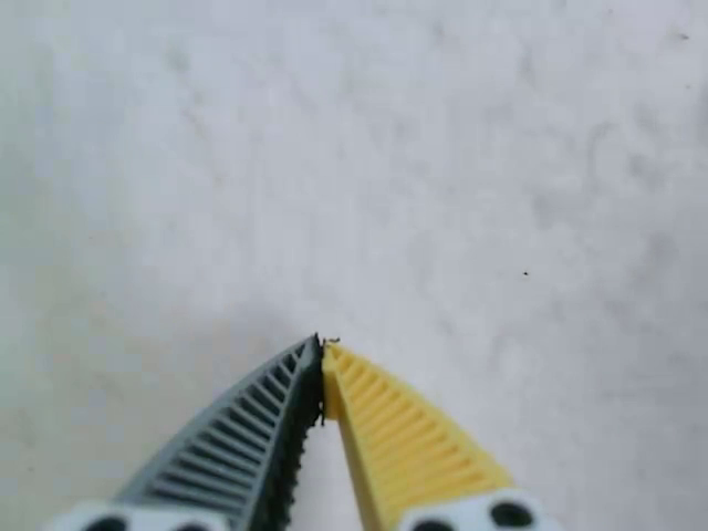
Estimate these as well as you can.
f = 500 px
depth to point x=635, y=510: 5 inches
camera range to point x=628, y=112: 6 inches
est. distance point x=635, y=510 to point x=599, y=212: 3 inches
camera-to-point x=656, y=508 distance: 5 inches
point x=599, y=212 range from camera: 6 inches
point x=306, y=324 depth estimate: 6 inches
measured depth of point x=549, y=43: 6 inches
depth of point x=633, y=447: 5 inches
